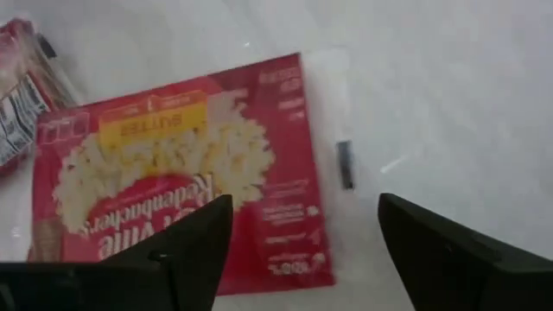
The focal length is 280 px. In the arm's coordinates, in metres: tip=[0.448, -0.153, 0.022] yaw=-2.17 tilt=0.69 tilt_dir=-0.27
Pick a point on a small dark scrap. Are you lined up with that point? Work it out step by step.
Small dark scrap: pixel (346, 164)
Going straight down, the gripper lands at: (306, 205)
Gap right in the picture ≈ 0.018 m
Gap up in the picture ≈ 0.020 m
Picture right, in the arm's axes = (cos(yaw), sin(yaw)) = (cos(-2.17), sin(-2.17)) = (-0.564, -0.826)
Picture up, in the arm's axes = (-sin(yaw), cos(yaw)) = (0.826, -0.564)
Move = gap right × picture right + gap up × picture up = 0.018 × (-0.564, -0.826) + 0.020 × (0.826, -0.564) = (0.006, -0.026) m
New position = tip + move = (0.448, -0.153) + (0.006, -0.026) = (0.454, -0.179) m
Distance to move = √(0.006² + (-0.026)²) = 0.027 m
Lined up (within 0.02 m)? 0.027 ≥ 0.02, so no
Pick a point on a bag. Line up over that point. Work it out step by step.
Bag: pixel (181, 164)
Going straight down, the gripper lands at: (306, 205)
Gap right in the picture ≈ -0.057 m
Gap up in the picture ≈ 0.020 m
Picture right, in the arm's axes = (cos(yaw), sin(yaw)) = (cos(-2.17), sin(-2.17)) = (-0.564, -0.826)
Picture up, in the arm's axes = (-sin(yaw), cos(yaw)) = (0.826, -0.564)
Move = gap right × picture right + gap up × picture up = -0.057 × (-0.564, -0.826) + 0.020 × (0.826, -0.564) = (0.049, 0.036) m
New position = tip + move = (0.448, -0.153) + (0.049, 0.036) = (0.497, -0.117) m
Distance to move = √(0.049² + 0.036²) = 0.061 m
Lined up already (within 0.02 m)? 0.061 ≥ 0.02, so no
